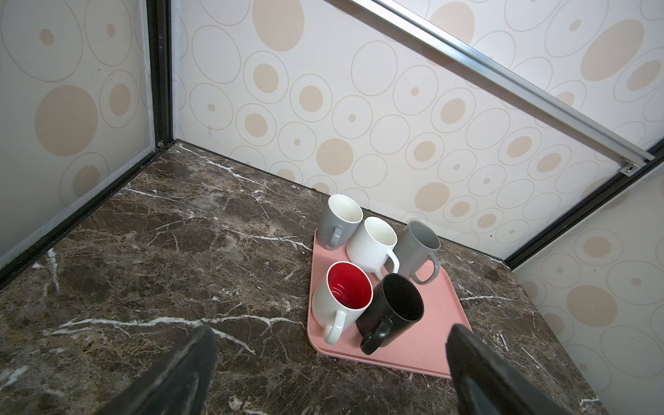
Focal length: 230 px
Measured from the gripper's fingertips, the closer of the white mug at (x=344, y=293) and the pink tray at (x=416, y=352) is the white mug.
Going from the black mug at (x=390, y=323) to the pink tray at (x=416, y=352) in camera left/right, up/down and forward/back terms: 2.6 in to the right, 3.4 in down and 2.9 in forward.
